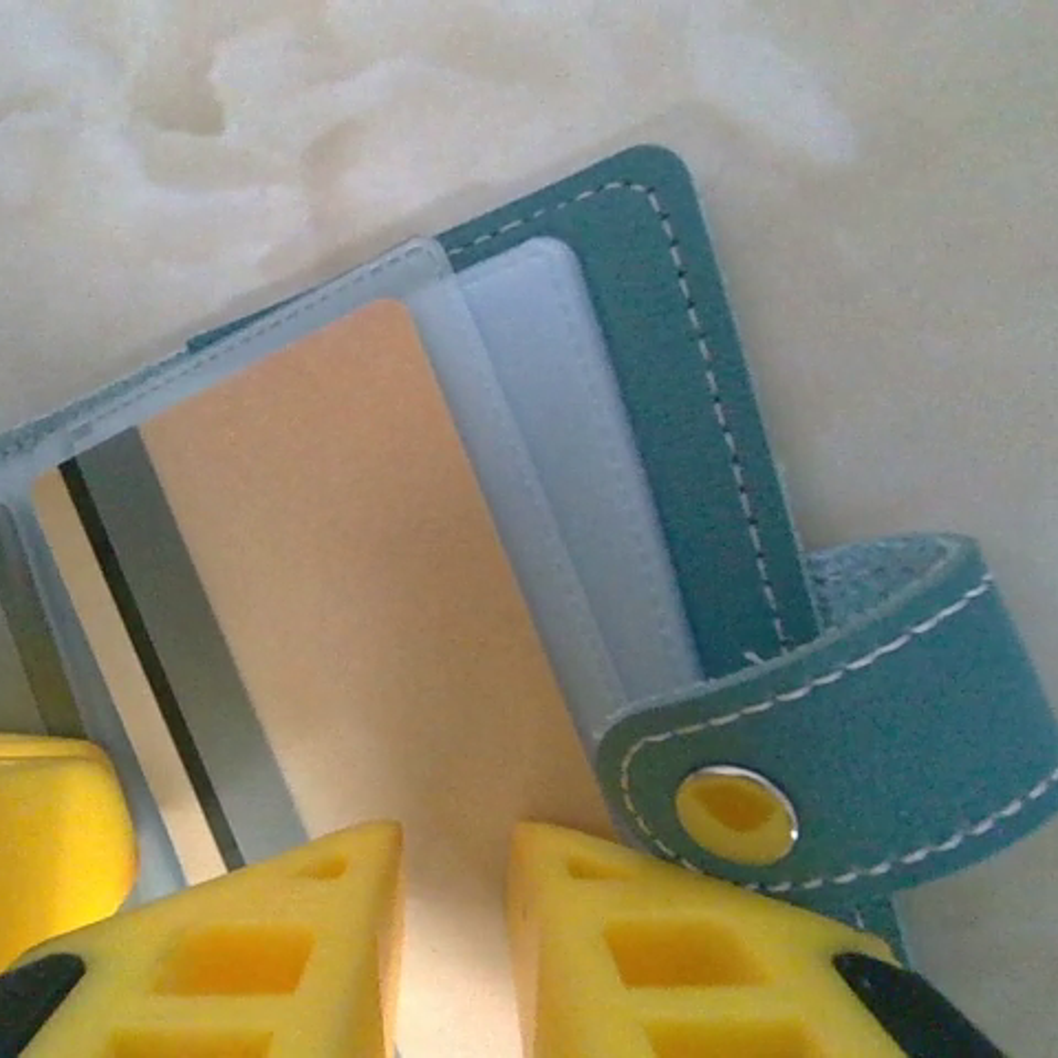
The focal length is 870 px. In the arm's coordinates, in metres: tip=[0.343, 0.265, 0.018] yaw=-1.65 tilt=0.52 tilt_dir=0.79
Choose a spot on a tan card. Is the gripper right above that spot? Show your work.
Tan card: pixel (349, 552)
Going straight down, the gripper lands at: (464, 865)
Error right in the image: about -0.012 m
Error up in the image: about 0.034 m
Image right, in the arm's axes = (cos(yaw), sin(yaw)) = (cos(-1.65), sin(-1.65)) = (-0.079, -0.997)
Image up, in the arm's axes = (-sin(yaw), cos(yaw)) = (0.997, -0.079)
Move = error right * image right + error up * image up = -0.012 * (-0.079, -0.997) + 0.034 * (0.997, -0.079) = (0.035, 0.009) m
Goal = tip + move = (0.343, 0.265) + (0.035, 0.009) = (0.378, 0.274) m
Distance to move = sqrt(0.035^2 + 0.009^2) = 0.036 m
Lined up (within 0.02 m)? 0.036 >= 0.02, so no
